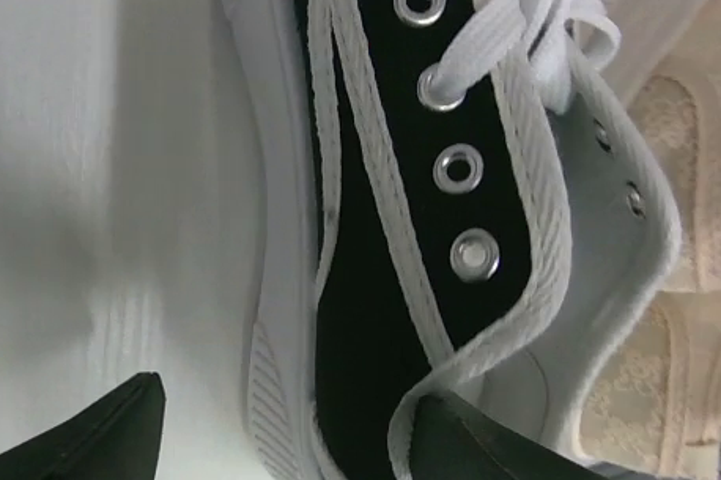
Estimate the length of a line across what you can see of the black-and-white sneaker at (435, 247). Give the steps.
Physical size ~ 10.1 cm
Edges: (265, 247), (676, 247)
Size in the image = 676 - 265 = 411 px
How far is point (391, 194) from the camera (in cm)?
11.6
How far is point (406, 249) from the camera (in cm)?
11.7
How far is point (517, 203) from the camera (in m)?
0.11
